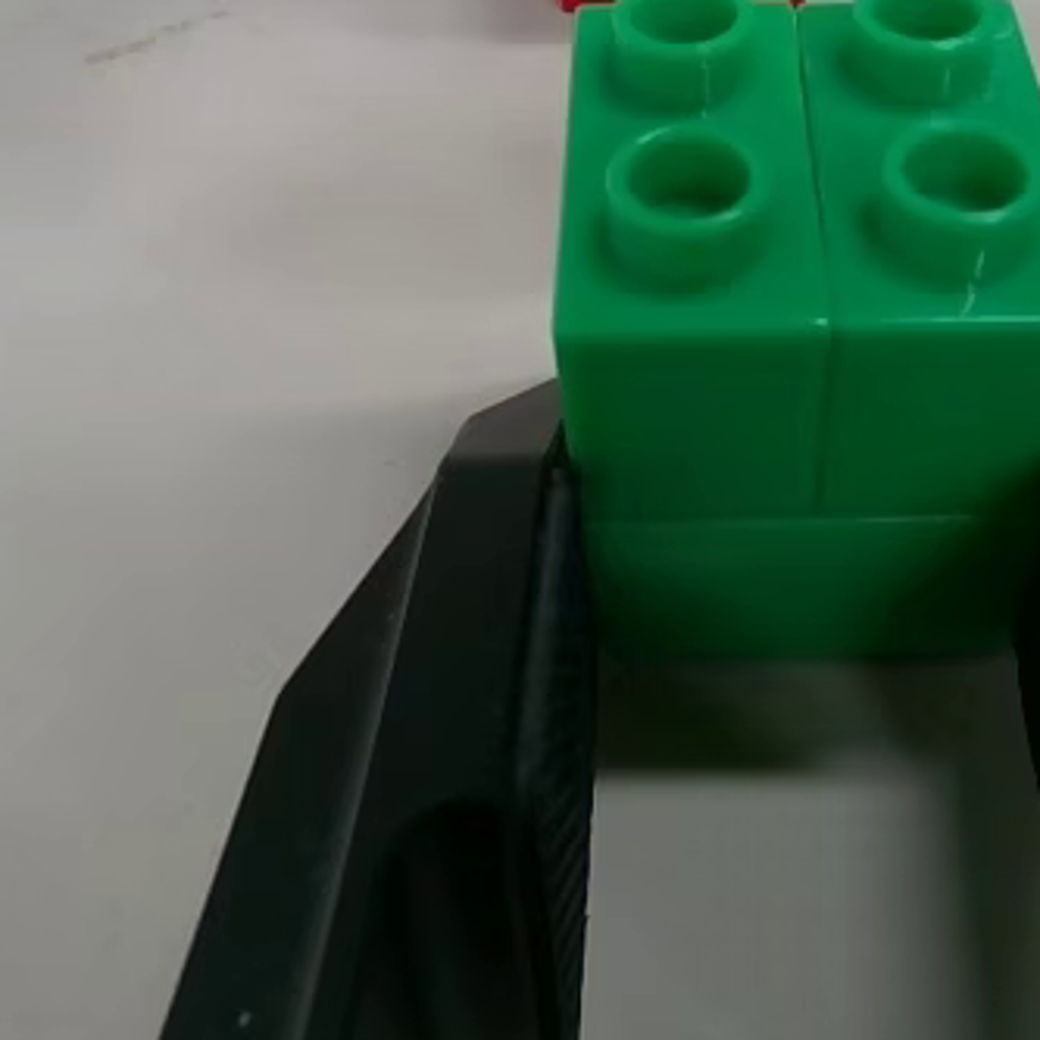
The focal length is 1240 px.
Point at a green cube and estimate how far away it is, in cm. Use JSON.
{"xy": [691, 273], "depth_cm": 7.3}
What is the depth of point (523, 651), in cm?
6.4
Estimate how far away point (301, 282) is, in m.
0.123
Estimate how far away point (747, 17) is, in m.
0.088
